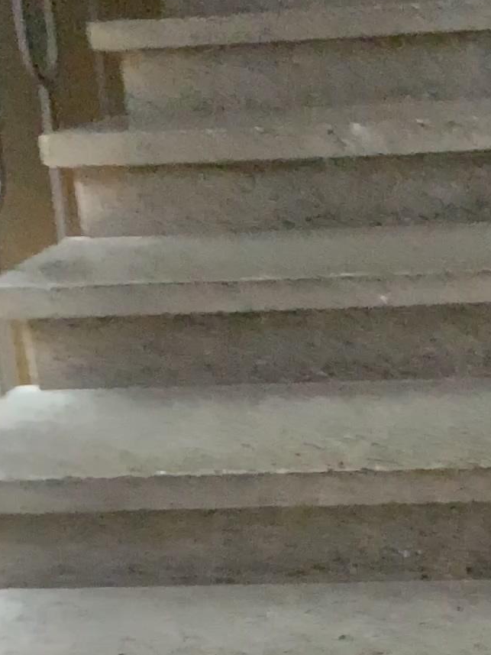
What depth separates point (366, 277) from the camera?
5.64 ft

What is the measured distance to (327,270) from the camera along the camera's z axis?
5.71 feet

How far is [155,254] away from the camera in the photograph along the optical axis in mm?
1839

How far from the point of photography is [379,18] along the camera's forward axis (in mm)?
2164

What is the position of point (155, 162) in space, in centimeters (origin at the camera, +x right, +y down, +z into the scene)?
(-14, -26, 197)

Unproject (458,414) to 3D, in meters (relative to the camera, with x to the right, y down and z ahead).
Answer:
(0.25, 0.10, 1.43)

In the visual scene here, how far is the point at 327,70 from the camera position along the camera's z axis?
7.20ft

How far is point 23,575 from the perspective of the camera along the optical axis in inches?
58.9

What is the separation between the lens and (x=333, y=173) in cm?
198

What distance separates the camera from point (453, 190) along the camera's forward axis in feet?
6.28

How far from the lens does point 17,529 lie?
1497 millimetres
